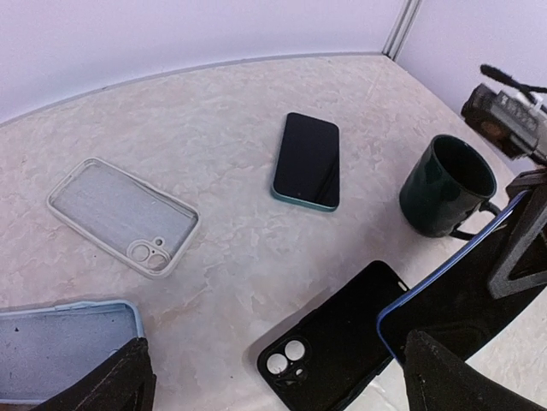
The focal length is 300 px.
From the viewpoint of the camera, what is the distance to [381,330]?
0.556 ft

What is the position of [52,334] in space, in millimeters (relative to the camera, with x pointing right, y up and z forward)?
(-175, -101, 178)

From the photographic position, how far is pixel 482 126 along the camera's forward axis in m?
0.161

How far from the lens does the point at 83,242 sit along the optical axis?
23.2 centimetres

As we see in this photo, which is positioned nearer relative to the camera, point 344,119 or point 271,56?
point 344,119

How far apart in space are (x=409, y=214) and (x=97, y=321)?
1.049 feet

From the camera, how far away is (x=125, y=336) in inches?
7.64

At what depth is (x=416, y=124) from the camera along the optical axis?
45.2 centimetres

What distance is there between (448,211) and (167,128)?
32.3 centimetres

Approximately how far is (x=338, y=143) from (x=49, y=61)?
0.414 metres

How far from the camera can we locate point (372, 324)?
236 mm

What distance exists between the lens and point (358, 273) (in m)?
0.262

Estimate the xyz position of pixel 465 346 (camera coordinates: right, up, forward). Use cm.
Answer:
(12.5, -9.2, 15.6)

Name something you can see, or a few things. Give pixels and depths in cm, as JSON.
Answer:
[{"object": "flexible-looking black case", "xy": [329, 354], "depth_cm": 21.5}]

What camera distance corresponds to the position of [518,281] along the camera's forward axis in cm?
14.4

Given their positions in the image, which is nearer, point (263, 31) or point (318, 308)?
point (318, 308)

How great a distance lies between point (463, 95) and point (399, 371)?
605 mm

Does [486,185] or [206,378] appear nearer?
[206,378]
